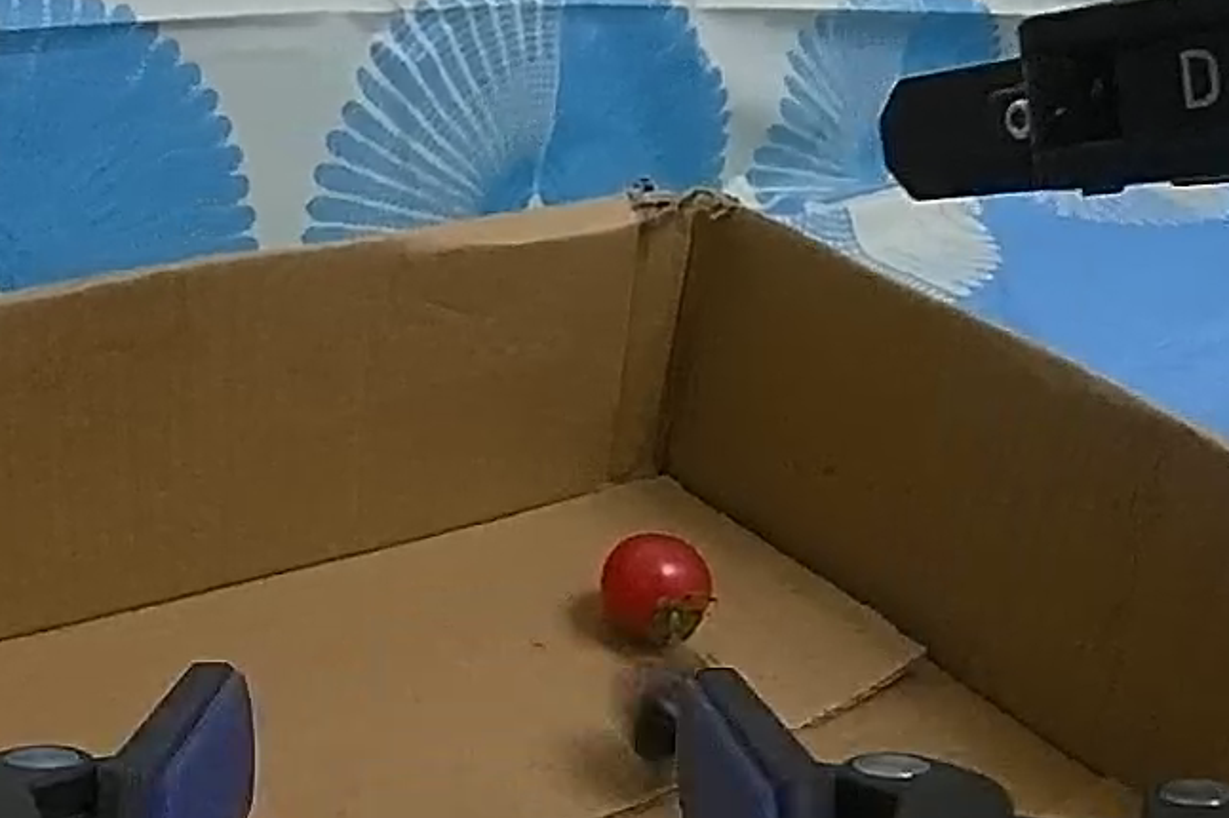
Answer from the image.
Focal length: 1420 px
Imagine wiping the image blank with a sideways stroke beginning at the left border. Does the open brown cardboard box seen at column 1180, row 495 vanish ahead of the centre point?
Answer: no
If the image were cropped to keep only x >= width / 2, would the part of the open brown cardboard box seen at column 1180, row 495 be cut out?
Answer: no
